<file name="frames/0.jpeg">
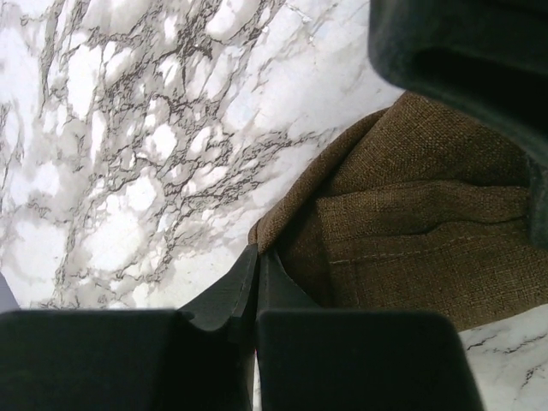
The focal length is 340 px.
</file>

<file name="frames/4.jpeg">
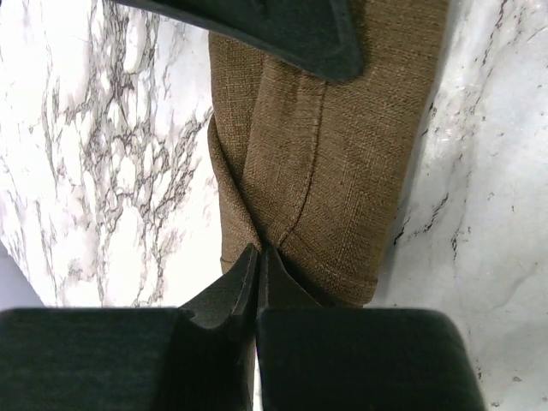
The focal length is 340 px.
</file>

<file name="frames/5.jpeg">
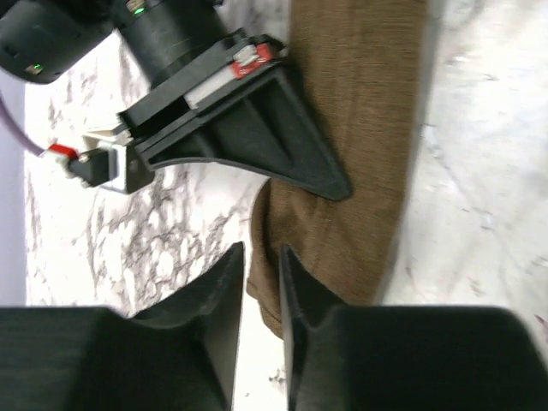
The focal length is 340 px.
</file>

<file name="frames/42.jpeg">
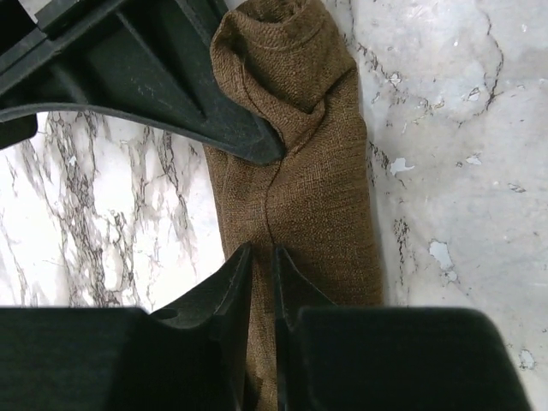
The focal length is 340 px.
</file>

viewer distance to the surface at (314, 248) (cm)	14.9
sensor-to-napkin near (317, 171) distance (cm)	14.0
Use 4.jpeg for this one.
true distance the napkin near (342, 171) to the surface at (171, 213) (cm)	14.5
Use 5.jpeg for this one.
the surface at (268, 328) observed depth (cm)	24.2
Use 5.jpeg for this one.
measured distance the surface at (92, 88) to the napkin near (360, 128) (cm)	33.8
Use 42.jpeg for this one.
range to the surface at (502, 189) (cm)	12.8
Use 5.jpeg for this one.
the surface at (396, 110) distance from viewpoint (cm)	17.6
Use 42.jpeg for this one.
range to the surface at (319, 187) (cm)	14.1
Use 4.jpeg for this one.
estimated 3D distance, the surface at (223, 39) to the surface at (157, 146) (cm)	10.5
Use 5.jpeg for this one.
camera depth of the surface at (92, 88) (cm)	38.2
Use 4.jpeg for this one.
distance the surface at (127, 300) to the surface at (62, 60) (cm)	21.7
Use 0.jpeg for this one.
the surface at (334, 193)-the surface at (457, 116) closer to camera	surface at (457, 116)
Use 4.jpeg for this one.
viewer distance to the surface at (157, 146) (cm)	22.7
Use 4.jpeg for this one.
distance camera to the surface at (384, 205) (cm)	12.4
